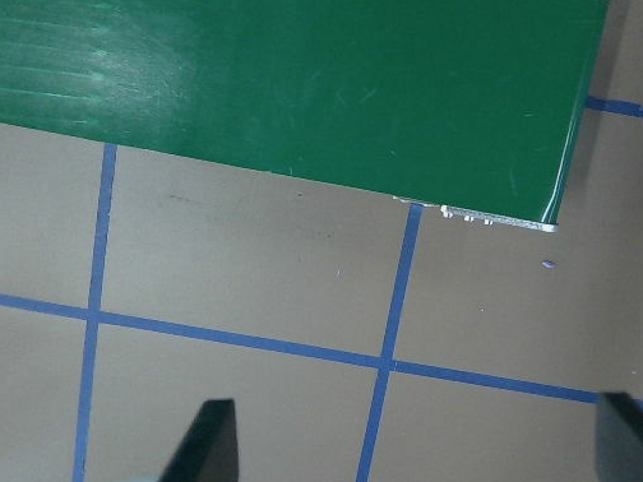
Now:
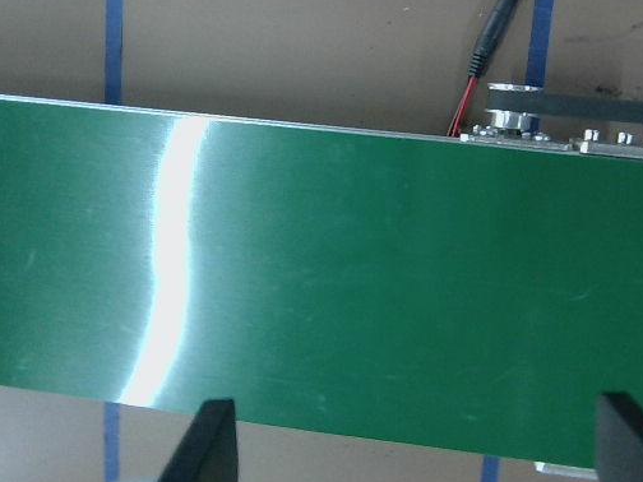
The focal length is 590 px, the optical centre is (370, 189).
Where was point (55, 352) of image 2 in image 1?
[81, 102]
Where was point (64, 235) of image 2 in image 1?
[98, 7]
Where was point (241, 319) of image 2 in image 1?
[234, 84]
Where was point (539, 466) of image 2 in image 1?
[443, 210]
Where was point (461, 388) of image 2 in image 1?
[394, 145]
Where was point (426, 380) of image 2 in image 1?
[369, 138]
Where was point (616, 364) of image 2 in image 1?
[504, 133]
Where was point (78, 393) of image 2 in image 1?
[97, 136]
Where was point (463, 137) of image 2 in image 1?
out of view
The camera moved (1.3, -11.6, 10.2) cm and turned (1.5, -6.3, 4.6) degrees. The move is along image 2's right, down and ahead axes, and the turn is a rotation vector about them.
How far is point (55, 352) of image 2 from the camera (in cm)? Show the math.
In image 1: (81, 102)
Lens distortion: small
With the camera's turn undone = (81, 102) rotated by (-1.5, 6.3, -4.6) degrees = (153, 141)
Parallax in y = 141 - 352 = -211 px
Pixels from centre = 141 - 189 = -48 px
Depth = (focal length * move down - pixels from centre * move ahead) / parallax = (590 * (-11.6) - (-48) * 10.2) / (-211) = (-6844 - (-489.6)) / (-211) = -6354.4 / (-211) = 30.1 cm
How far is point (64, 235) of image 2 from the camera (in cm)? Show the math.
In image 1: (98, 7)
Lens distortion: small
With the camera's turn undone = (98, 7) rotated by (-1.5, 6.3, -4.6) degrees = (163, 50)
Parallax in y = 50 - 235 = -185 px
Pixels from centre = 50 - 189 = -139 px
Depth = (focal length * move down - pixels from centre * move ahead) / parallax = (590 * (-11.6) - (-139) * 10.2) / (-185) = (-6844 - (-1417.8)) / (-185) = -5426.2 / (-185) = 29.3 cm
